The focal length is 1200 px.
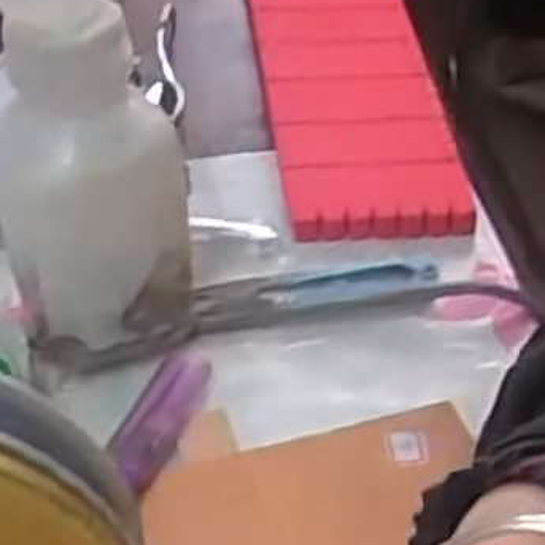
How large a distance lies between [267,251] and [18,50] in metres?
0.160

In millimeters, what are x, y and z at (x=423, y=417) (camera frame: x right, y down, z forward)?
(55, 53, 436)

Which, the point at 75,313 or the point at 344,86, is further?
the point at 344,86

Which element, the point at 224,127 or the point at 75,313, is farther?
the point at 224,127

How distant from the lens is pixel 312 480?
0.415 metres

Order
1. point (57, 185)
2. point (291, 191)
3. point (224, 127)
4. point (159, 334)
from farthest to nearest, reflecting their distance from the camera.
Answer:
point (224, 127) > point (291, 191) > point (159, 334) > point (57, 185)

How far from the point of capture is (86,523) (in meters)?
0.182

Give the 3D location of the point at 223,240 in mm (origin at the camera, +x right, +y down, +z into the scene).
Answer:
(-21, -13, 514)

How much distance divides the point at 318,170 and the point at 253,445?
0.508 ft

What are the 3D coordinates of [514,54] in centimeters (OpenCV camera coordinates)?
(34.7, -31.0, 174.9)

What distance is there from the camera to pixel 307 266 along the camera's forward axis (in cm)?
50.1

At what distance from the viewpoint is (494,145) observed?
69.62 inches

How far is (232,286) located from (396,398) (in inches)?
3.34

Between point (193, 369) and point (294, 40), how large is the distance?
0.766 ft

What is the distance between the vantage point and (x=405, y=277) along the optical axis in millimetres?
491

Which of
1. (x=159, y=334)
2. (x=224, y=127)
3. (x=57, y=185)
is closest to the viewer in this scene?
(x=57, y=185)

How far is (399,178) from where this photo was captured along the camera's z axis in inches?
20.88

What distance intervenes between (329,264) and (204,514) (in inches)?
5.40

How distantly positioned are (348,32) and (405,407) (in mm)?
252

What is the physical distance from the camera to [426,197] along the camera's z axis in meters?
0.522

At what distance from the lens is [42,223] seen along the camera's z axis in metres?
0.405

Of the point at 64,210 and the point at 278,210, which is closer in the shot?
the point at 64,210

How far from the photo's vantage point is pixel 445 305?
479mm
